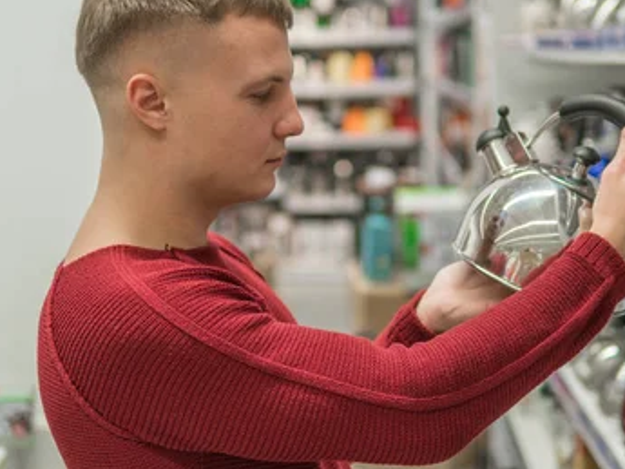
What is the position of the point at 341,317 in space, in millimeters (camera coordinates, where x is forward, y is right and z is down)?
(8286, 175, 501)

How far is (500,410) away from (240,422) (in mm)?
270

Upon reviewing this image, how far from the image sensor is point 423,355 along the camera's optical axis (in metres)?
1.40

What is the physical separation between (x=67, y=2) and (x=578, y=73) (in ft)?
6.25

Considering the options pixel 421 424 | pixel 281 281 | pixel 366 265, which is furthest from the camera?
pixel 281 281

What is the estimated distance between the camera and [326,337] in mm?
1422

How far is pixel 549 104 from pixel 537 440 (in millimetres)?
961

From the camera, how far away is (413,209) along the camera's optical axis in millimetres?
5750

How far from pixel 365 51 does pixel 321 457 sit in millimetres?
8440

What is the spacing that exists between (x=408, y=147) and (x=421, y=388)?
28.0 ft

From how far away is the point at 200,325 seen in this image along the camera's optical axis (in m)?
1.40

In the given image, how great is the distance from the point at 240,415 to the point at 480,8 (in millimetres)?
3504

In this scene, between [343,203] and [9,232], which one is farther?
[343,203]

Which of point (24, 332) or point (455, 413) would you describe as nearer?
point (455, 413)

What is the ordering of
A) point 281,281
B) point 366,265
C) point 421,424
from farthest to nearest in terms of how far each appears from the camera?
point 281,281, point 366,265, point 421,424

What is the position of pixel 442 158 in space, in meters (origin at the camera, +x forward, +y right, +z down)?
(7.87, 0.75, -0.44)

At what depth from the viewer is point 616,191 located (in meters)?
1.41

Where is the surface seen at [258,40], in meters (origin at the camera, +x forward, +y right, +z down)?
(1.52, -0.06, -0.22)

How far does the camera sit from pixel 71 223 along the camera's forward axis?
2680 millimetres

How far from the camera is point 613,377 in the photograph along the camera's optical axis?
2829 millimetres

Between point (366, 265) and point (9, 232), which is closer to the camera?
point (9, 232)

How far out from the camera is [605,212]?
1415mm

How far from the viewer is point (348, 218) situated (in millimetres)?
9913
